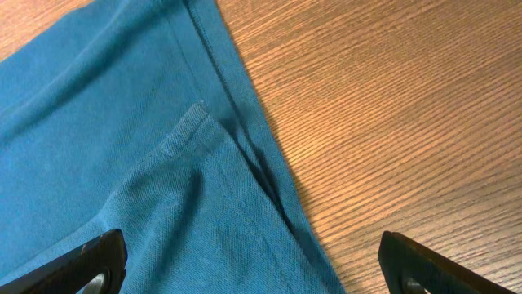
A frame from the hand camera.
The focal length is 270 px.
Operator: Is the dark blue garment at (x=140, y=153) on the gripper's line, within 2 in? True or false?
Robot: false
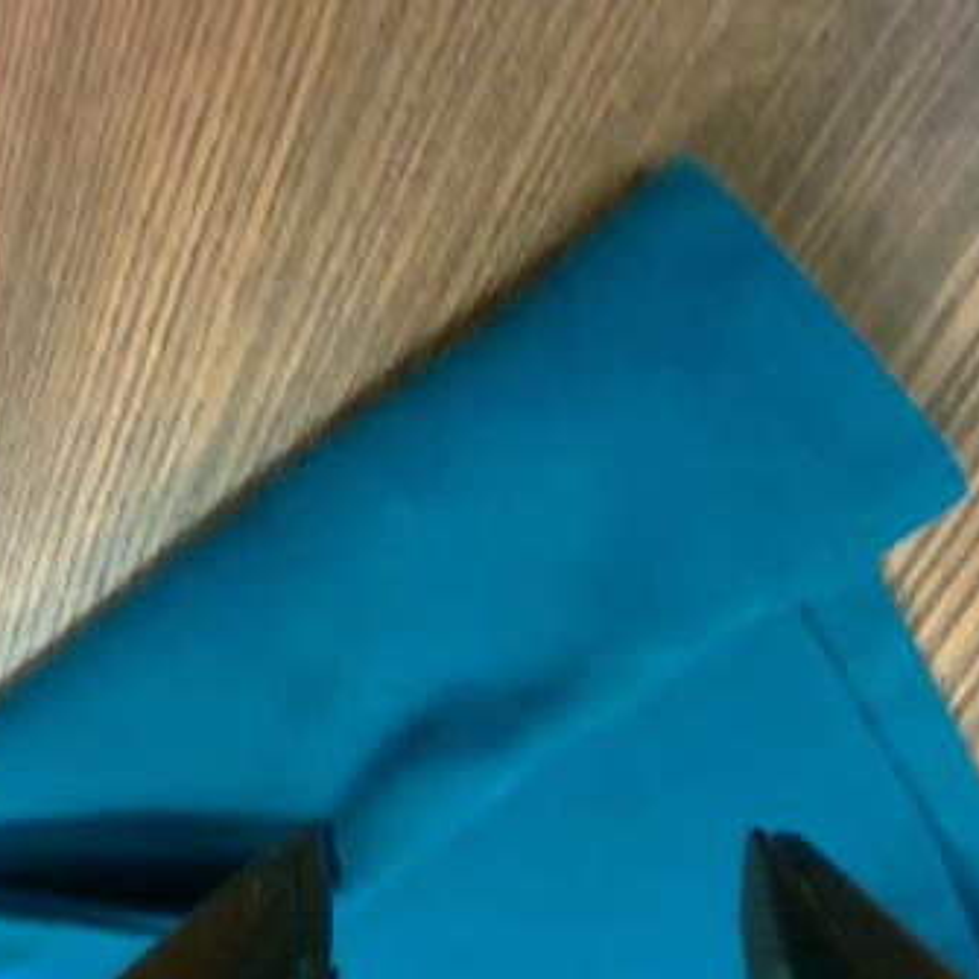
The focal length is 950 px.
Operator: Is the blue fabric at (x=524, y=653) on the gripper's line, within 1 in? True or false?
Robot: false
